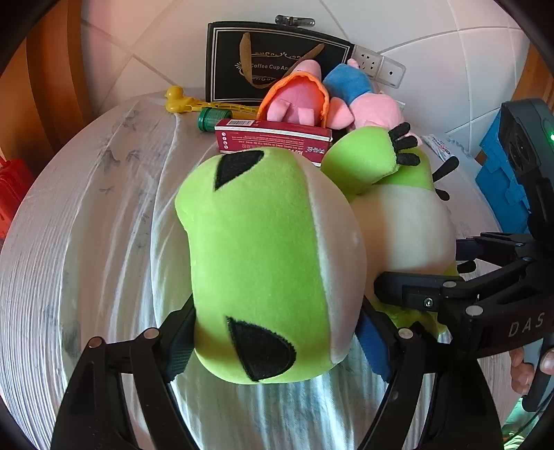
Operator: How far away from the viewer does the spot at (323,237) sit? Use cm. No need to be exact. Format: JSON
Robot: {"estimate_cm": 8}
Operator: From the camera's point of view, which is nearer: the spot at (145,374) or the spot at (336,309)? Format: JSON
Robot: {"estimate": "spot at (145,374)"}
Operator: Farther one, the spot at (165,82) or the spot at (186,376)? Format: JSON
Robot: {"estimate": "spot at (165,82)"}
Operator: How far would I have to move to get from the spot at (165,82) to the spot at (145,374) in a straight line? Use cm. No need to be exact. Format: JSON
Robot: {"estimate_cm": 60}
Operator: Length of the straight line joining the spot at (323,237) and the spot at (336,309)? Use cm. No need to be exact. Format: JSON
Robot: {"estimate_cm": 3}
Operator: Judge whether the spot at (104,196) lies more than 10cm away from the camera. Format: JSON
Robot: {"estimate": true}
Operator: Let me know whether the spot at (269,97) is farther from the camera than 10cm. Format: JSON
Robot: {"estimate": true}
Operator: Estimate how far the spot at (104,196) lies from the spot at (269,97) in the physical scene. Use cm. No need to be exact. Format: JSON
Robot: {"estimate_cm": 25}
